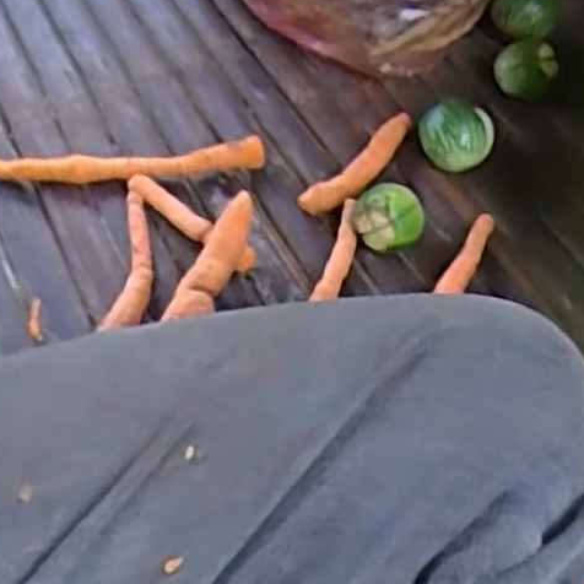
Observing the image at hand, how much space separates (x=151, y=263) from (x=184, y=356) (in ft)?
0.693

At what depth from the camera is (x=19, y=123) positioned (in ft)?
2.116

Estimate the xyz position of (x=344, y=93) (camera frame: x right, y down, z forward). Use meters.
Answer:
(0.034, -0.131, 0.620)

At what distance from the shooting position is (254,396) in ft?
1.109

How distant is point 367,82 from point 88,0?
23.4 centimetres

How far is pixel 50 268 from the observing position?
22.85 inches

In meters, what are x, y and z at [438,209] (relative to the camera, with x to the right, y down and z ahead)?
(0.088, -0.050, 0.564)

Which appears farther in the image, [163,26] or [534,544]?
[163,26]

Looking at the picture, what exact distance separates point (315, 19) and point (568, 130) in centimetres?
18.0

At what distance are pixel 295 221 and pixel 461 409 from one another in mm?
269

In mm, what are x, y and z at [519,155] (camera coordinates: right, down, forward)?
(146, -88, 596)

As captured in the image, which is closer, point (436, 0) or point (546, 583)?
point (546, 583)

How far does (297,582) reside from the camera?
312mm

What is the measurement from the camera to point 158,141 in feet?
2.036

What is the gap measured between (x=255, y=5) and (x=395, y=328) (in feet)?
1.222

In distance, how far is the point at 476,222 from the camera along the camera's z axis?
1.745 feet

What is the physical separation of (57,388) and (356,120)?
317 millimetres

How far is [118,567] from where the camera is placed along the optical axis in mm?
317

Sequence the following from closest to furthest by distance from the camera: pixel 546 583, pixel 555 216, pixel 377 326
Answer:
pixel 546 583 → pixel 377 326 → pixel 555 216

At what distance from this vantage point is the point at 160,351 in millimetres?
365

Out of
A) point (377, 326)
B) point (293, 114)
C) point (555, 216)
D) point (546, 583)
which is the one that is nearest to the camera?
point (546, 583)

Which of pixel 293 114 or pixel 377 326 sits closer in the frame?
pixel 377 326

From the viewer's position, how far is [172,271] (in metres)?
0.567
